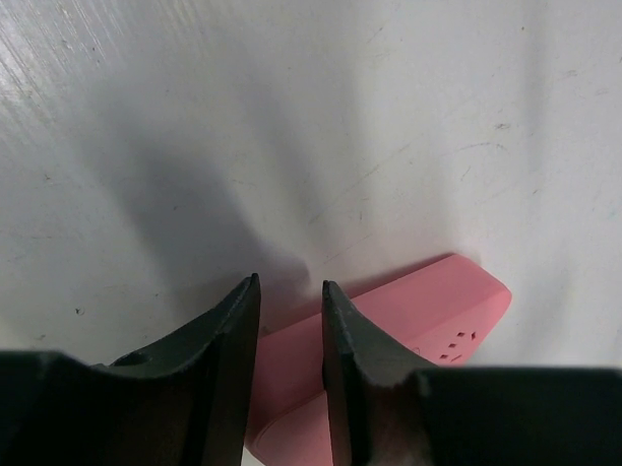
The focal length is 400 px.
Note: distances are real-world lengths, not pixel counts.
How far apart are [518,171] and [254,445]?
167mm

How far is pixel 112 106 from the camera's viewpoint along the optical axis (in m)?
0.111

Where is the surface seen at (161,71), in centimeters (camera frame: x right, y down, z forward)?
(-4.2, -4.6, 11.2)

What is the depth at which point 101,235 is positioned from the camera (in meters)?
0.126

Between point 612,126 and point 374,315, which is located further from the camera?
point 612,126

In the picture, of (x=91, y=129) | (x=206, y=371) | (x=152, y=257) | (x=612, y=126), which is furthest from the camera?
(x=612, y=126)

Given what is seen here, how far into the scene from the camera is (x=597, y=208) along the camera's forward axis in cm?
23.3

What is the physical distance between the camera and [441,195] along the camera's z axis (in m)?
0.178

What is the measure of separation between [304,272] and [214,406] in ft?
0.311

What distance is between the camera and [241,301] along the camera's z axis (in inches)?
4.59

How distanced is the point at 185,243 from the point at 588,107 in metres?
0.195

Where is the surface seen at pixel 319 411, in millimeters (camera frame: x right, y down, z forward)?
(3, 62, 137)

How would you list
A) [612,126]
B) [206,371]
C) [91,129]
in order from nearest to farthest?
[206,371] < [91,129] < [612,126]

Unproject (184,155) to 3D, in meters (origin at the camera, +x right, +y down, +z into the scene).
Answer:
(-0.040, -0.024, 0.125)

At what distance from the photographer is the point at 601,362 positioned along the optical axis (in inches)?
13.68

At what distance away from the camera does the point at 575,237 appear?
23.8cm

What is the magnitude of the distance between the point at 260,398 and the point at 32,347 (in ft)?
0.264

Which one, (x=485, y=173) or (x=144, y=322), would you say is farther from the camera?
(x=485, y=173)

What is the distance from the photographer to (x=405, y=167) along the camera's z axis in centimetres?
16.2

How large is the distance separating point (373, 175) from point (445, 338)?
0.078 metres

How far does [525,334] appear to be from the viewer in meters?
0.268

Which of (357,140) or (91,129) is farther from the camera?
(357,140)
